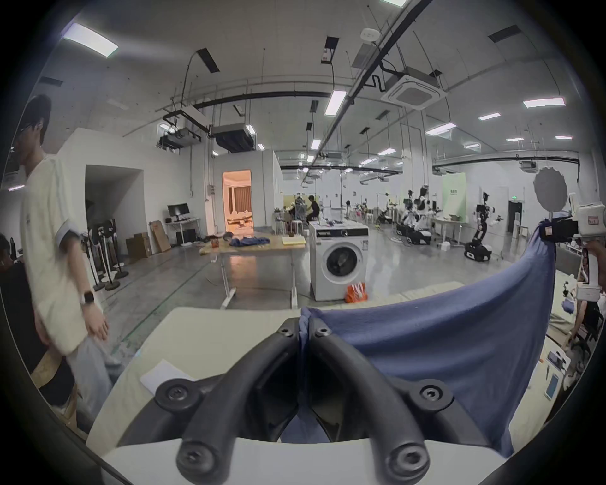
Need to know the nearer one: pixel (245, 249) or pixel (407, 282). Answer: Pretty sure it's pixel (245, 249).
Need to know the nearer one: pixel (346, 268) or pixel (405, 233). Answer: Pretty sure it's pixel (346, 268).
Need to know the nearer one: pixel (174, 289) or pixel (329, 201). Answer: Pretty sure it's pixel (174, 289).
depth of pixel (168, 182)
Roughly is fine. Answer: I'd estimate 4.4 m.
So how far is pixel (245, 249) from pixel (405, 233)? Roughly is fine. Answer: Around 5.1 m, point to point.
